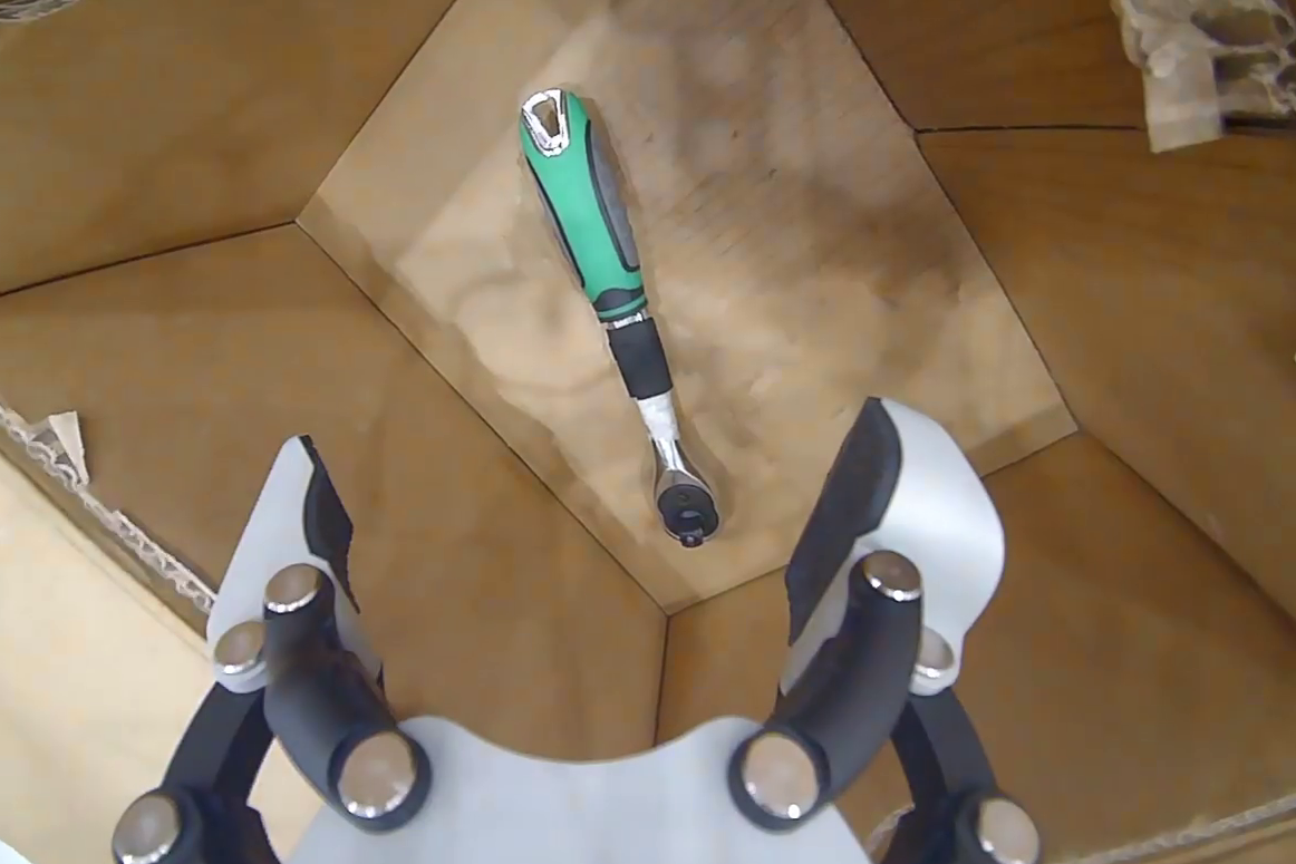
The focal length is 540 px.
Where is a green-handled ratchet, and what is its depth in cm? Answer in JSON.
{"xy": [573, 173], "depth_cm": 20.1}
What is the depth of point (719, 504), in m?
0.276
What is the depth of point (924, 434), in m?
0.087
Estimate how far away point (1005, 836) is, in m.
0.062
